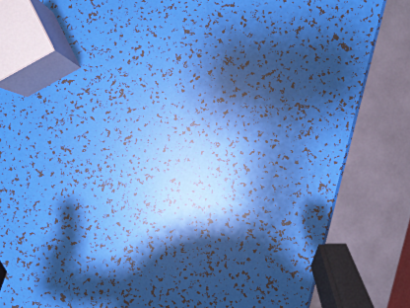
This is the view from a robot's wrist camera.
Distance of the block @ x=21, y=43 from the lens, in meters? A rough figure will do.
approx. 0.17 m

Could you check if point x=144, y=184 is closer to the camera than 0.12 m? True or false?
false

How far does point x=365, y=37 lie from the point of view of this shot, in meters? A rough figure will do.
approx. 0.19 m

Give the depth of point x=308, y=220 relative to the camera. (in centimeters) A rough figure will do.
approx. 19 cm

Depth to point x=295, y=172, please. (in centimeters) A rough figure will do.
approx. 19 cm

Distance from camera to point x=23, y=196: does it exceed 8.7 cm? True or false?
true

